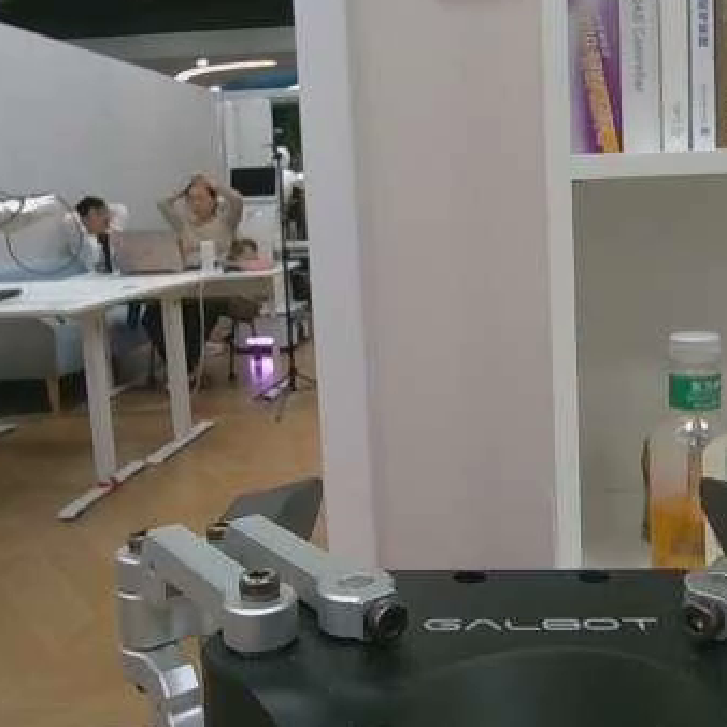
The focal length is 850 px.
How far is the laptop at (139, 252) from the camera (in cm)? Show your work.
Physical span ≈ 34.3 cm
Edges: (113, 254), (180, 251)
Span in the image = √((180 - 113)² + (254 - 251)²) = 67 px
Distance from the camera = focal length × physical span / span in the image = 850 × 34.3 / 67 = 435.1 cm
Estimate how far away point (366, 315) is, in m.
0.902
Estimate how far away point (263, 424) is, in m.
3.827
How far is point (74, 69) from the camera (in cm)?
519.5
